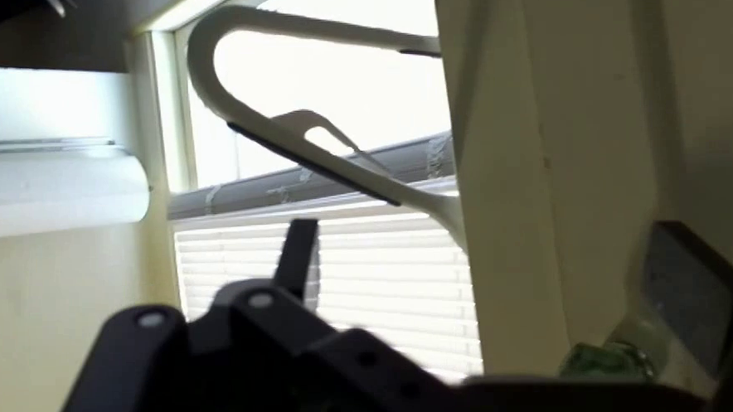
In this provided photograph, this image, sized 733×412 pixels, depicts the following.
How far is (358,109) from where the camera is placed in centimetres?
89.4

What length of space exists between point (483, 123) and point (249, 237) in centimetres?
83.1

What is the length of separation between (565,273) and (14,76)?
47.94 inches

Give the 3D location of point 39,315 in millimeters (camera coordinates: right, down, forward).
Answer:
(-616, 205, 1157)

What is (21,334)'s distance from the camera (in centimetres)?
114.3

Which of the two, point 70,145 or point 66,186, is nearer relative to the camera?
point 66,186

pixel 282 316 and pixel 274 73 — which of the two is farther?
pixel 274 73

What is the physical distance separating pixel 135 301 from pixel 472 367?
2.602 ft

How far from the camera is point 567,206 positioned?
232mm

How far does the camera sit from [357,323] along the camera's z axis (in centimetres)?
87.2

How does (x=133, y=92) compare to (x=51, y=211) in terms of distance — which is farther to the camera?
(x=133, y=92)

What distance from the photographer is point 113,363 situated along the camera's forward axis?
98 mm

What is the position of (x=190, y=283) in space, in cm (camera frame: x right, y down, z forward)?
(-34.9, 15.2, 121.2)

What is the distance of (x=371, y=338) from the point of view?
3.85 inches

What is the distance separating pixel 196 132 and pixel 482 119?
3.573ft

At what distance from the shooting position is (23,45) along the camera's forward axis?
1.70 metres

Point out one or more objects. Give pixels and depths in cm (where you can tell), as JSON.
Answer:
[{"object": "cupboard", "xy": [576, 25], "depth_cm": 22.1}, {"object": "coat hanger", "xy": [327, 29]}]

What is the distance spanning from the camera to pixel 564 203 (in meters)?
0.23
